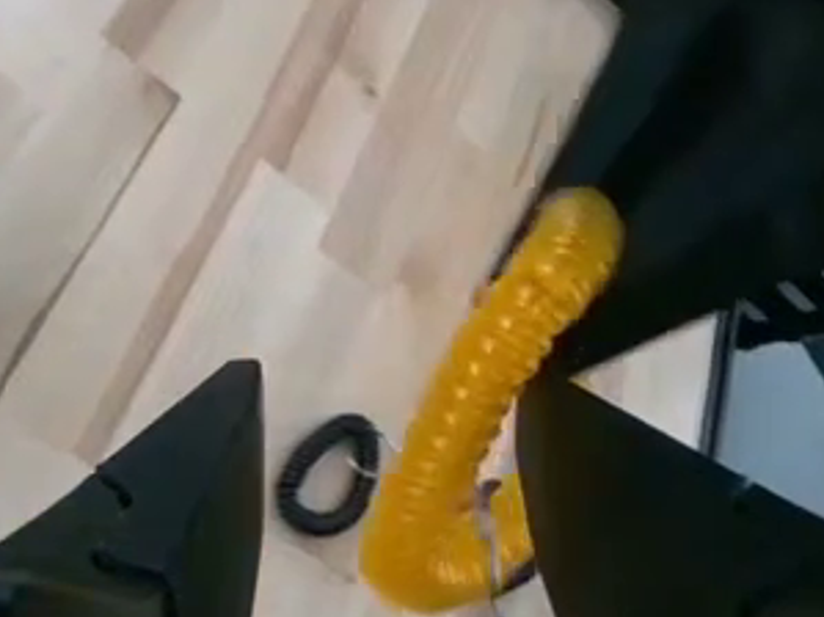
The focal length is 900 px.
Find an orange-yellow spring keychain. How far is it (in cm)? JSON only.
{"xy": [494, 395], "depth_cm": 12.1}
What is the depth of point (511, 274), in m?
0.122
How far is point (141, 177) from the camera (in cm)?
36.6
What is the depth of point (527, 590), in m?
0.421
